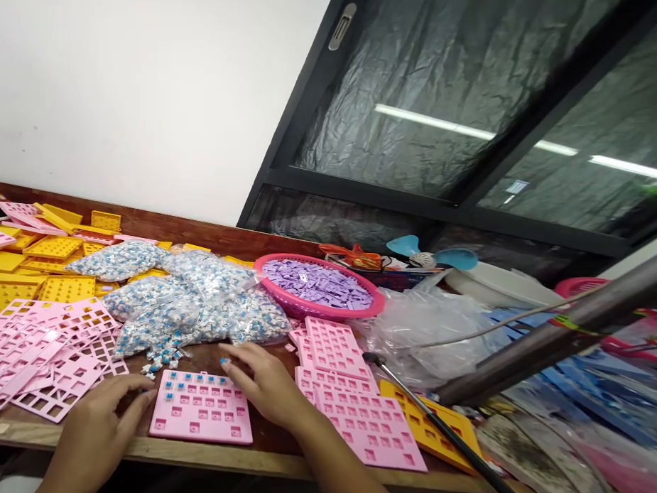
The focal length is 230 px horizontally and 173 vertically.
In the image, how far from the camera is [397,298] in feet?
2.08

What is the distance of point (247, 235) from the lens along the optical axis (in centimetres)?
80.2

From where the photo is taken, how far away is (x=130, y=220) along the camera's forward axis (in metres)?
0.61

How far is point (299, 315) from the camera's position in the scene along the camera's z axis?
0.59 m

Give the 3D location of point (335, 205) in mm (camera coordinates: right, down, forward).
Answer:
(22, -218, 1040)

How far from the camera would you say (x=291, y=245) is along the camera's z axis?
93.0cm

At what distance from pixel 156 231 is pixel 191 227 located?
5.60 inches

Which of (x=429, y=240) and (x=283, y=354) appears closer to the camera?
(x=283, y=354)

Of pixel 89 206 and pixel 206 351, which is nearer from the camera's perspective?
pixel 206 351

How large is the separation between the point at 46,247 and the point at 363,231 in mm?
1173

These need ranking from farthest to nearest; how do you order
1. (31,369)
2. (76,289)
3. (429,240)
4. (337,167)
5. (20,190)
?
(429,240) > (337,167) > (20,190) > (76,289) > (31,369)

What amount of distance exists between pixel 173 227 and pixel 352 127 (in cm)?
75.9

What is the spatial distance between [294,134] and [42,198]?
0.89m

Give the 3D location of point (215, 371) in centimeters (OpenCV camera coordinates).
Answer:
(-18.2, 30.2, 36.3)

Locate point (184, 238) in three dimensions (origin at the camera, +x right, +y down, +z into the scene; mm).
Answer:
(-486, -42, 716)

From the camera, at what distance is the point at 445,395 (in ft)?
1.93

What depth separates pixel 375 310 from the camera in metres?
0.68

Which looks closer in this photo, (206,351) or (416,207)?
(206,351)

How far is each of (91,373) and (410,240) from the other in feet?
3.69

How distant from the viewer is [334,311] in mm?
604

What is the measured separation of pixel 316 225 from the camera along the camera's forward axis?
41.54 inches

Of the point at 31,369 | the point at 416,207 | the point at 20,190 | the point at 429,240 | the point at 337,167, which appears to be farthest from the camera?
the point at 429,240

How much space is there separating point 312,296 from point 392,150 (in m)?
0.74
